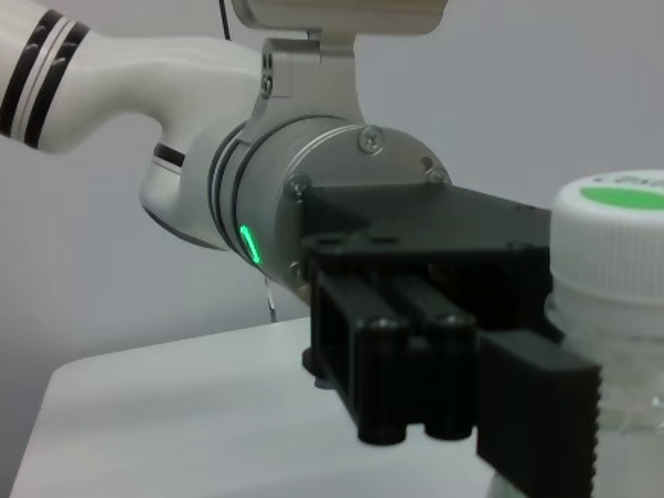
**Question:** Estimate depth: the point at (524,99).
**Answer:** About 84.4 cm.

**Question:** Is the point at (555,81) in excess of 54 cm from the lens?
**Answer:** Yes.

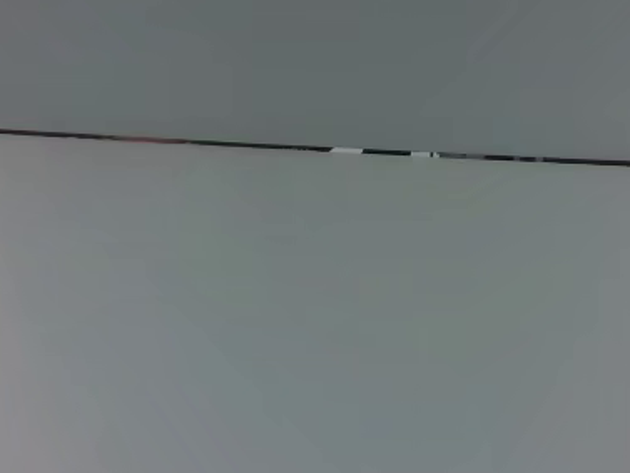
**Question:** Estimate depth: the point at (386,316).
**Answer:** About 92.9 cm.

**Question:** Is the point at (381,111) in excess of 200 cm from the lens?
**Answer:** No.

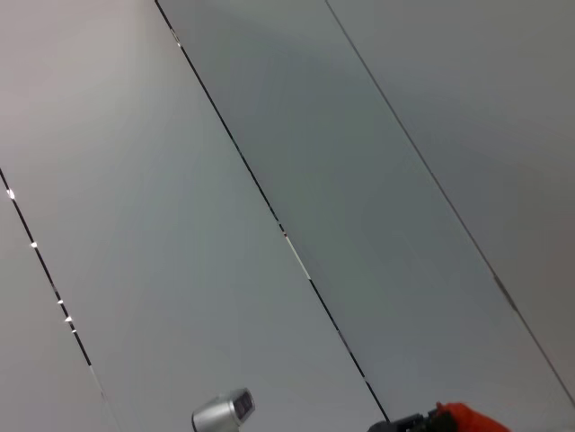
**Question:** Estimate depth: the point at (558,230).
**Answer:** About 58.4 cm.

**Question:** Is the point at (26,248) in excess of 60 cm from the lens?
**Answer:** Yes.

